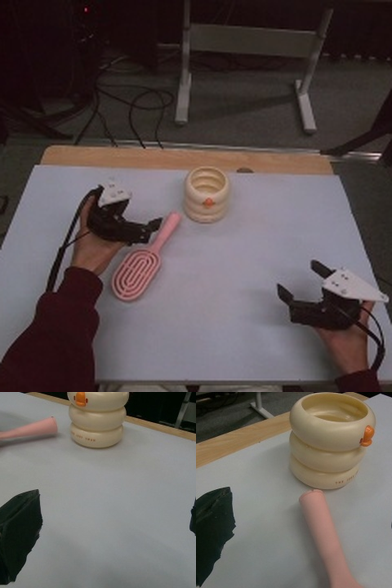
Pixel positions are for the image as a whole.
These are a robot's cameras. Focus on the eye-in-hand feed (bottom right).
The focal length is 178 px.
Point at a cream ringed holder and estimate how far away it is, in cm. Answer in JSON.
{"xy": [331, 438], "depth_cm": 18.5}
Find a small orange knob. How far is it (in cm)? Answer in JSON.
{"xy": [367, 434], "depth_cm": 18.8}
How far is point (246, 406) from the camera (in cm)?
180.8
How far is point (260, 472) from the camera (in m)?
0.27
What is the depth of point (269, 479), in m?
0.26
